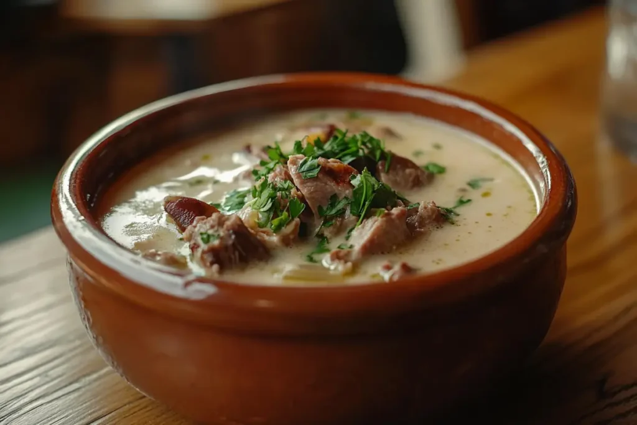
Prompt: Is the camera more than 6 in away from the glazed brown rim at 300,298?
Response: Yes

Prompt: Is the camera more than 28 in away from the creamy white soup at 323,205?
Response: No

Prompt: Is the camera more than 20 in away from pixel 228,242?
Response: No

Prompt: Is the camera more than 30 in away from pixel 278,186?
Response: No

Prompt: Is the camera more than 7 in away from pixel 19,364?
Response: Yes

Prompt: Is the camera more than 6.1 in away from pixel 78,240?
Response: Yes

